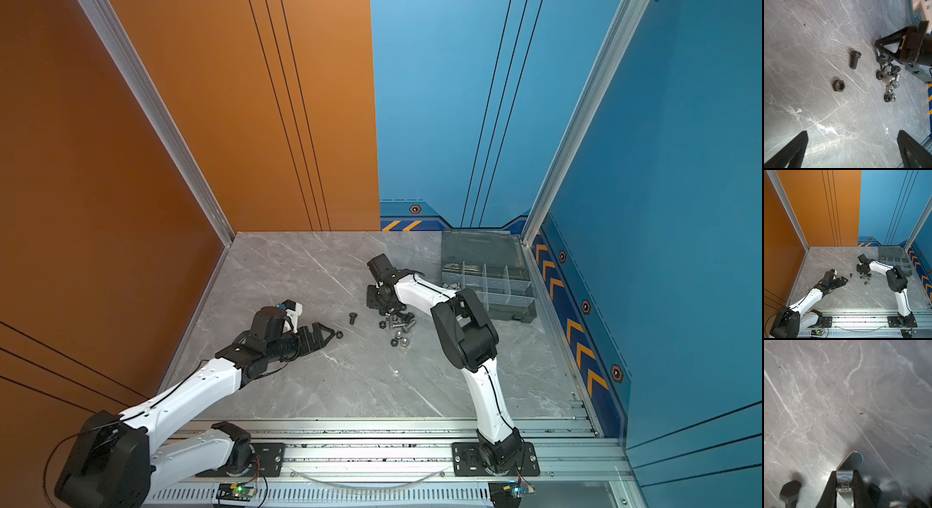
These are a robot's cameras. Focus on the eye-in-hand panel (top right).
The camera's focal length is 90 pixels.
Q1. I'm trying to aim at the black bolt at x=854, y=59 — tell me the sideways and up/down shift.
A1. Right 0.5 cm, up 3.9 cm

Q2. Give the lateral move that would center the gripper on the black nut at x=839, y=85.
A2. Left 2.6 cm

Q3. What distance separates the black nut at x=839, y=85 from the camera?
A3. 18.4 cm

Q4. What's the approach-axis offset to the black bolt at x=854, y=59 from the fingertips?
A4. 13.8 cm

